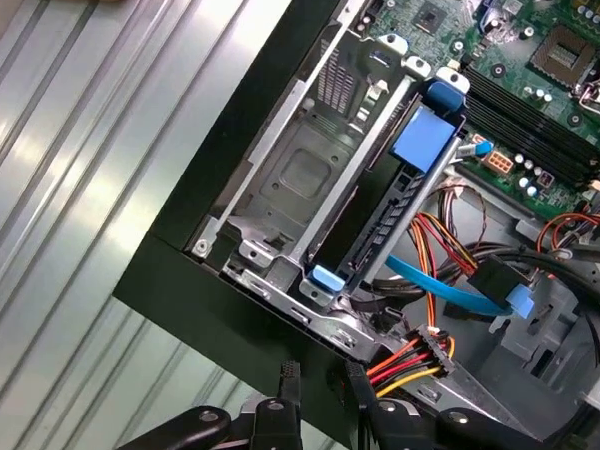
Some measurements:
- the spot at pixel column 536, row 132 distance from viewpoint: 327 mm.
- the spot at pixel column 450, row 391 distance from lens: 185 mm.
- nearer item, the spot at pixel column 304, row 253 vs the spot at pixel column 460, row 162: The spot at pixel column 304, row 253.
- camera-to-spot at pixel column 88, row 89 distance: 355 mm.
